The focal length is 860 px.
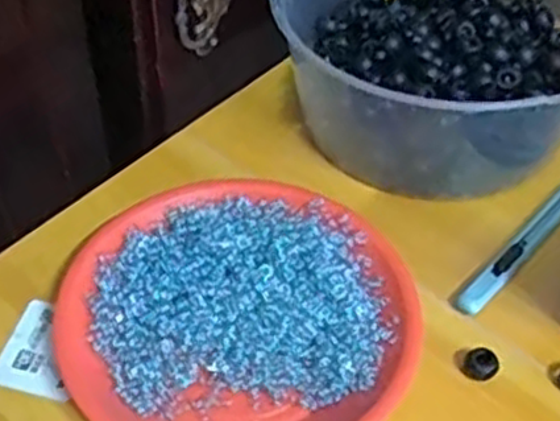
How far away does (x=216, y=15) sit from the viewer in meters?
0.62

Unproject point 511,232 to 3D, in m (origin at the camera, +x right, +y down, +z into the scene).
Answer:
(0.145, 0.014, 0.552)

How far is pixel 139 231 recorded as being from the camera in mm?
506

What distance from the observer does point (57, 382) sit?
18.39 inches

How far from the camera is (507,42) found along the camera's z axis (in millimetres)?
584

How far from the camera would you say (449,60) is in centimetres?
57.8

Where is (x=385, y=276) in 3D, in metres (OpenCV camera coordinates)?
(0.059, 0.037, 0.489)

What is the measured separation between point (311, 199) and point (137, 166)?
0.13 metres

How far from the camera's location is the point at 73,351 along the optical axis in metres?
0.47

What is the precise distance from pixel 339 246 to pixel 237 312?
2.87 inches

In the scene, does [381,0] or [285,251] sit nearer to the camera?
[285,251]

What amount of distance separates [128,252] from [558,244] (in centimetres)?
26.2

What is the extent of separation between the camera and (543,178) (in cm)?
57.1

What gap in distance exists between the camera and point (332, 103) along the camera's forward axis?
586mm

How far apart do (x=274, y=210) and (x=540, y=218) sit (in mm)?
166

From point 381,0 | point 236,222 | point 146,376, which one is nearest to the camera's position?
point 146,376

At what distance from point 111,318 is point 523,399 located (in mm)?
227

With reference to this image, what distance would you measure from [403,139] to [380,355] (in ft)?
0.49

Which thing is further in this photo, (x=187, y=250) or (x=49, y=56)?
(x=49, y=56)

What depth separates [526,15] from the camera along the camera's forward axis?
0.60 metres

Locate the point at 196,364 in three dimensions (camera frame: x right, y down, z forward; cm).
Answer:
(-4.5, 8.4, 46.2)

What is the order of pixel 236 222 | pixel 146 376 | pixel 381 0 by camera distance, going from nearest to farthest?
pixel 146 376, pixel 236 222, pixel 381 0

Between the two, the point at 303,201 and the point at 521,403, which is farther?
the point at 303,201
